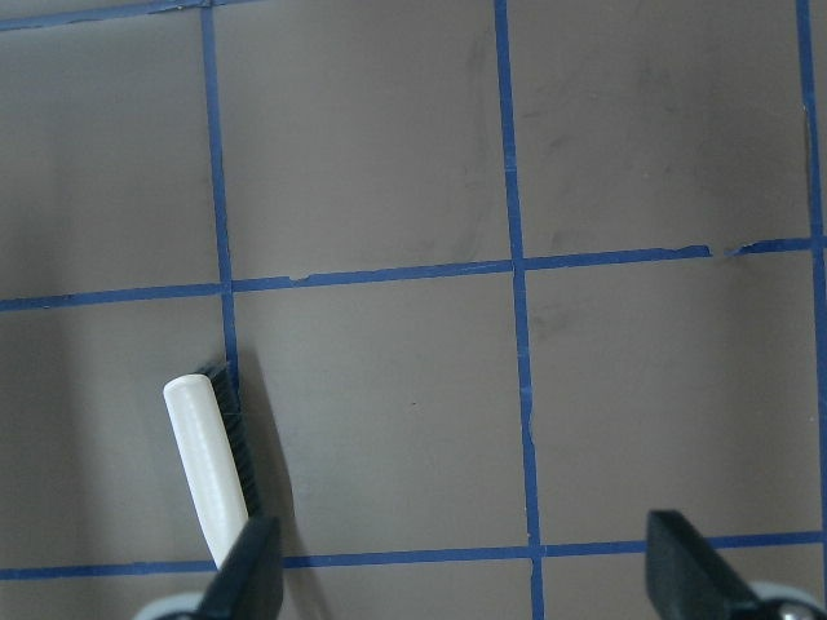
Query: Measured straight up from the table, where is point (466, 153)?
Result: 0.0 cm
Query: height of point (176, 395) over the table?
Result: 5.7 cm
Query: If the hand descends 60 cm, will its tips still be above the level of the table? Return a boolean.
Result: false
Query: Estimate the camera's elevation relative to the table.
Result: 49.3 cm
